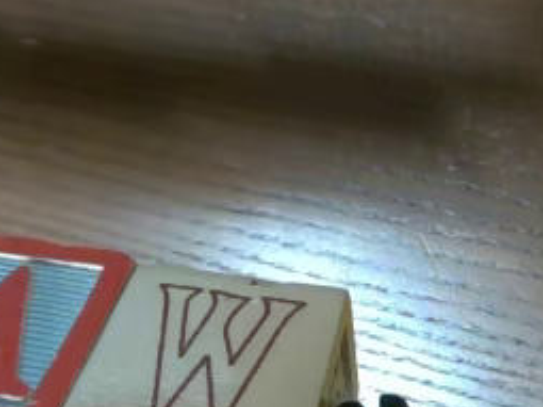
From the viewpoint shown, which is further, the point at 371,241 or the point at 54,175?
the point at 54,175

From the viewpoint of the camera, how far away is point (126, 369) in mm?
93

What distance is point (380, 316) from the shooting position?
0.524ft

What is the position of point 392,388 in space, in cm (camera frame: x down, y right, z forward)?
(4.4, 2.9, 16.2)

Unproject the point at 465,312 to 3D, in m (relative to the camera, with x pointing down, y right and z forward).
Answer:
(0.025, 0.044, 0.153)

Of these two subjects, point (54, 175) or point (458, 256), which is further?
point (54, 175)

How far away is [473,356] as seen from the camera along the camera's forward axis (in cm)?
15.4

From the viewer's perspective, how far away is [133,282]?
0.104m

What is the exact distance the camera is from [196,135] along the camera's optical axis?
166mm

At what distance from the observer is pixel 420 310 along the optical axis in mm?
156

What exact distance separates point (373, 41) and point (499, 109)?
0.101 ft

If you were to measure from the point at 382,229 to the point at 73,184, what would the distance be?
0.079 m

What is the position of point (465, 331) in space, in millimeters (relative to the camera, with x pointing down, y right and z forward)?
(29, 44, 154)

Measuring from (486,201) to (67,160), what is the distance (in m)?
0.103

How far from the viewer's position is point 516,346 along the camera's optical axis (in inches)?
5.92

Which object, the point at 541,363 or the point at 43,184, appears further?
the point at 43,184

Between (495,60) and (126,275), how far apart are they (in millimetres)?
87

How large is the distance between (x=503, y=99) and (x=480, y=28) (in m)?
0.015

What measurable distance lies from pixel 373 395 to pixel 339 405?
0.078 meters

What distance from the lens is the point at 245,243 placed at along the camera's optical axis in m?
0.167

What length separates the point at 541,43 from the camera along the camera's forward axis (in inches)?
5.37
